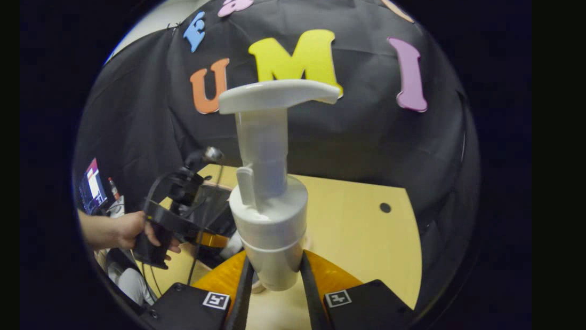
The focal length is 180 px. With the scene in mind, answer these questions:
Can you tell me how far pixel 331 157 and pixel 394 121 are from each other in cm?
31.7

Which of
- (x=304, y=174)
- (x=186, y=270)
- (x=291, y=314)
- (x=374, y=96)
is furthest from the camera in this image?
(x=304, y=174)

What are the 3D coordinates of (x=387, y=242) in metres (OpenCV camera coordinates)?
(0.286, 0.240, 0.410)

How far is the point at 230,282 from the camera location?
0.077m

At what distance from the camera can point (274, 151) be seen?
0.073 meters

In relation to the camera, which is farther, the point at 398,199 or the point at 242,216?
the point at 398,199

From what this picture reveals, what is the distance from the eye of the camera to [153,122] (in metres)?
0.681

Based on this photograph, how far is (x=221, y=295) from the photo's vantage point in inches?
2.32

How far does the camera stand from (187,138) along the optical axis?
0.751m

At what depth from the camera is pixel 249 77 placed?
64.8 centimetres

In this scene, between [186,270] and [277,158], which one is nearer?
[277,158]

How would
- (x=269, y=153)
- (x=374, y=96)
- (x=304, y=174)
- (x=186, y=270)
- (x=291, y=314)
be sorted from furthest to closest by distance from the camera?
(x=304, y=174) → (x=374, y=96) → (x=186, y=270) → (x=291, y=314) → (x=269, y=153)

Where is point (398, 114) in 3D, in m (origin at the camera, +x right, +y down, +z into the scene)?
(0.403, -0.232, 0.558)

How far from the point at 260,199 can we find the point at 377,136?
2.197 ft

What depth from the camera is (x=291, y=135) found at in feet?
2.342

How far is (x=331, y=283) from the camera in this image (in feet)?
0.259

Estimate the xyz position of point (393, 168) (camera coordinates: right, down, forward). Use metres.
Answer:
(0.435, 0.001, 0.670)

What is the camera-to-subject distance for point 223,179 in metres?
0.796

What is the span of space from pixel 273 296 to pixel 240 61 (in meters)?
0.917

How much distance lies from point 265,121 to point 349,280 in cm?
10.8

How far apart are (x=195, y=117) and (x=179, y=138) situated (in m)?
0.159

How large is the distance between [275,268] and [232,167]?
0.823 metres

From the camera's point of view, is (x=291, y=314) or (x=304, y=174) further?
(x=304, y=174)
